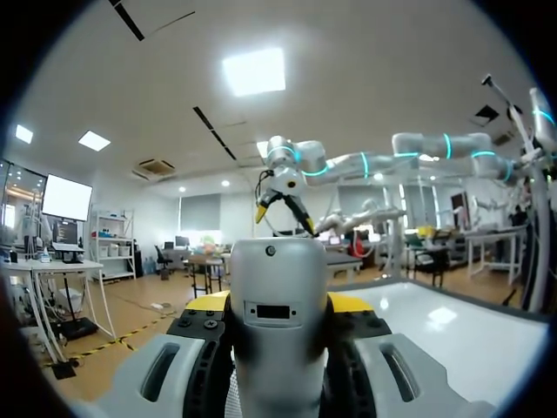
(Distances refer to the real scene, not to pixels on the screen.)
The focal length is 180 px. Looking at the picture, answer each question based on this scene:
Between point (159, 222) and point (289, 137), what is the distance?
4.231 meters

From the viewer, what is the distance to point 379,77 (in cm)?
147.3

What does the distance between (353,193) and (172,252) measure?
17.353 ft

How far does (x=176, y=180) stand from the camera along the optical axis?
4081 mm

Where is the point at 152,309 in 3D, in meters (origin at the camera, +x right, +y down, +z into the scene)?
(-1.795, 1.298, 1.833)

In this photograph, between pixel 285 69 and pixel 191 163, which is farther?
pixel 191 163

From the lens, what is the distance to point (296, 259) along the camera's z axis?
0.077m

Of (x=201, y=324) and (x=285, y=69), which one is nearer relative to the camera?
(x=201, y=324)

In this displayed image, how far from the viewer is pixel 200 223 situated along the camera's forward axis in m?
4.883

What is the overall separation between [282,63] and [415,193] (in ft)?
14.868

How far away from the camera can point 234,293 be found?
79mm

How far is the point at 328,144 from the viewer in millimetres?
3241

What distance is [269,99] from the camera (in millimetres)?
1994

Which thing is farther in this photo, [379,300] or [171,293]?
[171,293]

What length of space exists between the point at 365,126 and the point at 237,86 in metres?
2.082

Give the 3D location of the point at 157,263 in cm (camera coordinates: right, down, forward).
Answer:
(-350.0, 134.1, 419.9)

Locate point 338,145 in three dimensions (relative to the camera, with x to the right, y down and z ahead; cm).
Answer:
(106.3, -134.0, 325.6)

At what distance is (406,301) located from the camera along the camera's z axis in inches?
15.40

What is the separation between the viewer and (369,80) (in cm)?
156.6

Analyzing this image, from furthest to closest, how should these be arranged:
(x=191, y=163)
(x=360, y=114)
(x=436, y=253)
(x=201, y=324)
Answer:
(x=191, y=163) → (x=360, y=114) → (x=436, y=253) → (x=201, y=324)

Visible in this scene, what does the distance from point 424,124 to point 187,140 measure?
404.8 cm

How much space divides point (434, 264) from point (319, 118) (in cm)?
264.3

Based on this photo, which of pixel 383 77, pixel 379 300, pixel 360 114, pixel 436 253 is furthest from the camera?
pixel 360 114
